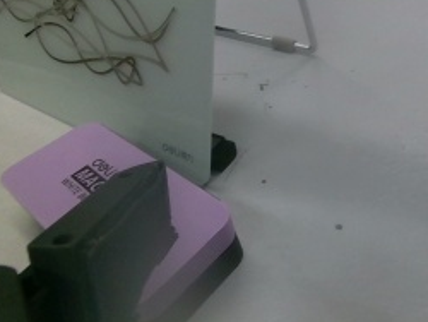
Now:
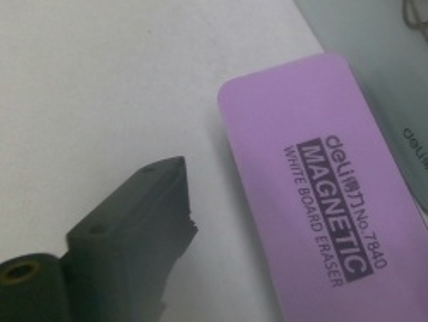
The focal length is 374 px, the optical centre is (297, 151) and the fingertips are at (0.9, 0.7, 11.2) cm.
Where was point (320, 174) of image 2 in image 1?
[92, 181]
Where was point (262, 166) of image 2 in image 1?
[46, 198]
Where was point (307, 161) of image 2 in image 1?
[80, 180]
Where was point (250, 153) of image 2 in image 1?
[34, 196]
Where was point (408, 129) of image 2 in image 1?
[164, 144]
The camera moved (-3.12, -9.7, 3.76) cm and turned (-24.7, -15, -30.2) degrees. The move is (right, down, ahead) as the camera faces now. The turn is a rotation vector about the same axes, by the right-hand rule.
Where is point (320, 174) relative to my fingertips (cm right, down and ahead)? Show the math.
In image 1: (92, 181)
Lens distortion: small
With the camera's turn undone = (92, 181) rotated by (24.7, 15, 30.2) degrees = (243, -61)
Parallax in y = -61 - 174 = -235 px
Pixels from centre = -61 - 151 = -212 px
Depth = (focal length * move down - pixels from centre * move ahead) / parallax = (374 * (-9.7) - (-212) * 3.76) / (-235) = (-3627.8 - (-797.12)) / (-235) = -2830.68 / (-235) = 12.0 cm
Right of the camera = (x - centre x) * depth / focal length = (320 - 297) * 12.0 / 374 = 0.7 cm
Down from the camera = (y - centre y) * depth / focal length = (174 - 151) * 12.0 / 374 = 0.7 cm
From the fingertips = (right, down, depth) - fingertips = (0.7, 0.7, 12.0) - (0.9, 0.7, 11.2) = (-0.2, 0.0, 0.8) cm
Would the fingertips close on that exact spot? maybe
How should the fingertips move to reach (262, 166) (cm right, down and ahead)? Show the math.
In image 1: (46, 198)
Lens distortion: small
With the camera's turn undone = (46, 198) rotated by (24.7, 15, 30.2) degrees = (200, -64)
Parallax in y = -64 - 166 = -230 px
Pixels from centre = -64 - 151 = -215 px
Depth = (focal length * move down - pixels from centre * move ahead) / parallax = (374 * (-9.7) - (-215) * 3.76) / (-230) = (-3627.8 - (-808.4)) / (-230) = -2819.4 / (-230) = 12.3 cm
Right of the camera = (x - centre x) * depth / focal length = (262 - 297) * 12.3 / 374 = -1.2 cm
Down from the camera = (y - centre y) * depth / focal length = (166 - 151) * 12.3 / 374 = 0.5 cm
From the fingertips = (right, down, depth) - fingertips = (-1.2, 0.5, 12.3) - (0.9, 0.7, 11.2) = (-2.1, -0.2, 1.1) cm
Would the fingertips close on that exact spot? maybe
